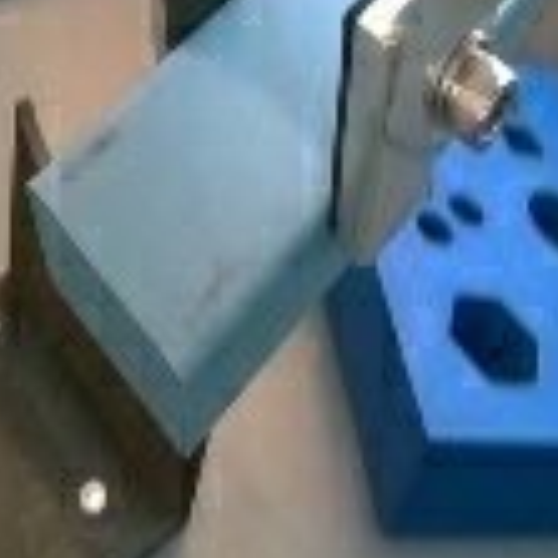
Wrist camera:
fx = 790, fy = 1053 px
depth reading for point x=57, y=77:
452 mm
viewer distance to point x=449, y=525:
333 mm
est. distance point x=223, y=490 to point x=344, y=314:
94 mm
